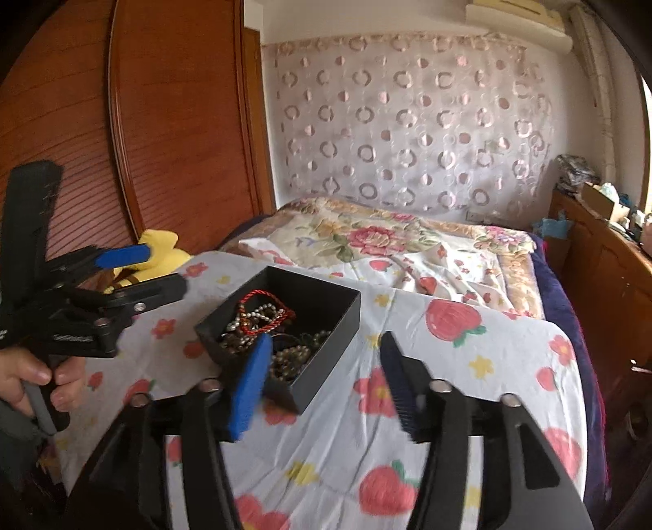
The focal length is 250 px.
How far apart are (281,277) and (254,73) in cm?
218.9

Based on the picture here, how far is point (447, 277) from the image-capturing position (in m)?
0.786

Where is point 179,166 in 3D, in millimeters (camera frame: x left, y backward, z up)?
(586, -824, 440)

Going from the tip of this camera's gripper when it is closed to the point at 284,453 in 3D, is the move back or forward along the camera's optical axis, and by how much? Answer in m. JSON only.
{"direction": "forward", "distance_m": 0.042}

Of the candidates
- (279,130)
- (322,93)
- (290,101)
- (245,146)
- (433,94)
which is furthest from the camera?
(279,130)

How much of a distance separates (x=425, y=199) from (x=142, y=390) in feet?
6.762

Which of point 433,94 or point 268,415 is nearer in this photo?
point 268,415

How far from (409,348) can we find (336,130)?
6.536ft

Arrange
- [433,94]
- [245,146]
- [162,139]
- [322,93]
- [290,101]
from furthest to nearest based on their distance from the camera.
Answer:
[290,101] → [322,93] → [433,94] → [245,146] → [162,139]

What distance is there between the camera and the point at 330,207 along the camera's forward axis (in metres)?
1.332

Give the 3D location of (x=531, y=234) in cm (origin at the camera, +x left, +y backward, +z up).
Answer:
(-110.3, -99.4, 21.8)

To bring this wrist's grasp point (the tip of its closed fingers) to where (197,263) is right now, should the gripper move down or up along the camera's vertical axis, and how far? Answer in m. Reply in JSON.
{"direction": "up", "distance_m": 0.058}

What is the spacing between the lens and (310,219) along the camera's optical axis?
3.984 ft

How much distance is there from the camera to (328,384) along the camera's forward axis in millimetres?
231

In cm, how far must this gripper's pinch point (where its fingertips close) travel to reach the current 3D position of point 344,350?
14.2

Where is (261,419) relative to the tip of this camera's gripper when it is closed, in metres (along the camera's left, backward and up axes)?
(0.060, -0.071, -0.097)

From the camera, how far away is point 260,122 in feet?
6.038

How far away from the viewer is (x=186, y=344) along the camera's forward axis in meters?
0.281

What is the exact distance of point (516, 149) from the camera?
127.5 centimetres

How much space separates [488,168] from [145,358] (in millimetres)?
2115

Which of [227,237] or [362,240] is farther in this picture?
[227,237]

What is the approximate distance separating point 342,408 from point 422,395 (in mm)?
162

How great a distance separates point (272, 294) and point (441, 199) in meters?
1.890

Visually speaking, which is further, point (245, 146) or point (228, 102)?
point (245, 146)

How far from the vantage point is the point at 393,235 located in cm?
111.0

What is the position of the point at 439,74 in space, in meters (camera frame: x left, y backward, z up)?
(-0.827, -1.241, 1.449)

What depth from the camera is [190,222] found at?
94.7 cm
